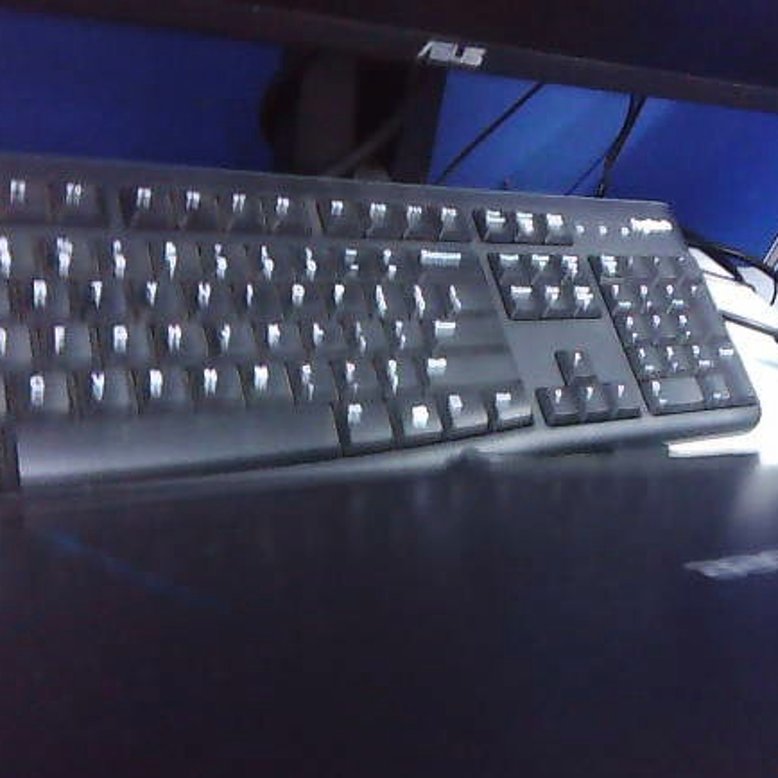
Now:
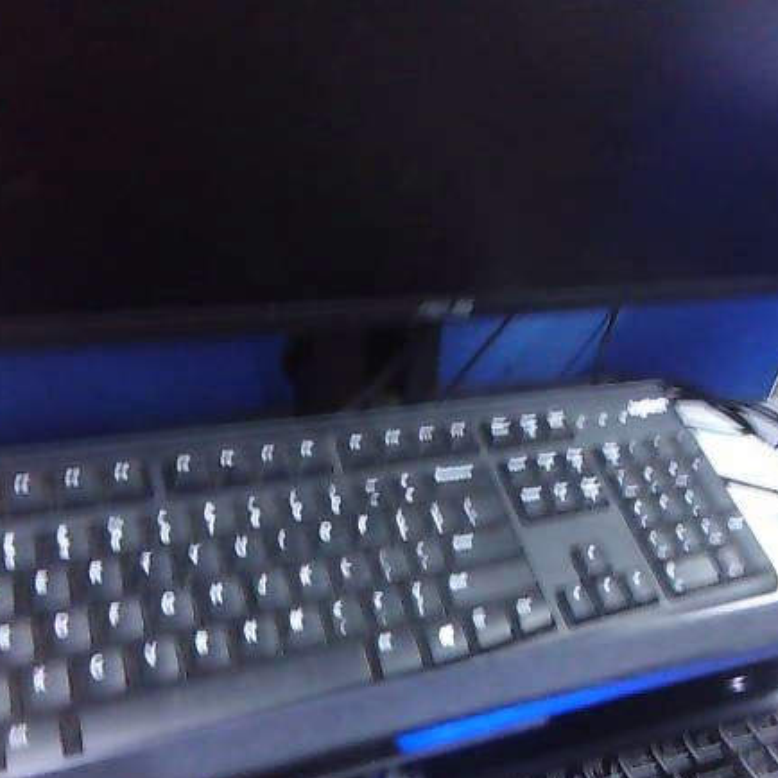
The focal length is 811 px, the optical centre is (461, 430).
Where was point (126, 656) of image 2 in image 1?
[71, 383]
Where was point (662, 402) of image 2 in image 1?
[665, 224]
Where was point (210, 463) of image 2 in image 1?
[174, 202]
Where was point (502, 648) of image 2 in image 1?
[477, 437]
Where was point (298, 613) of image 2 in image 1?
[263, 371]
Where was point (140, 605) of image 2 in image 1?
[89, 334]
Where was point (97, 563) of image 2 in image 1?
[42, 284]
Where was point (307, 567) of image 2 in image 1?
[275, 326]
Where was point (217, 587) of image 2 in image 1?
[175, 330]
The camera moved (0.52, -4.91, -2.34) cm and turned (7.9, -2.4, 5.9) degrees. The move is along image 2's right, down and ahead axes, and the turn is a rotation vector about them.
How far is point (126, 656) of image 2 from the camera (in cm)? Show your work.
Match in image 1: (71, 383)
Lens distortion: small
With the camera's turn undone = (71, 383) rotated by (-7.9, 2.4, -5.9) degrees = (113, 533)
Disparity in y = 533 - 656 = -123 px
Pixels from centre = 533 - 430 = 103 px
Depth = (focal length * move down - pixels from centre * move ahead) / disparity = (811 * (-4.91) - 103 * (-2.34)) / (-123) = (-3982.01 - (-241.02)) / (-123) = -3740.99 / (-123) = 30.4 cm
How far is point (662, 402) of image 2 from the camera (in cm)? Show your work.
Match in image 1: (665, 224)
Lens distortion: small
With the camera's turn undone = (665, 224) rotated by (-7.9, 2.4, -5.9) degrees = (679, 317)
Disparity in y = 317 - 402 = -85 px
Pixels from centre = 317 - 430 = -113 px
Depth = (focal length * move down - pixels from centre * move ahead) / disparity = (811 * (-4.91) - (-113) * (-2.34)) / (-85) = (-3982.01 - 264.42) / (-85) = -4246.43 / (-85) = 50.0 cm
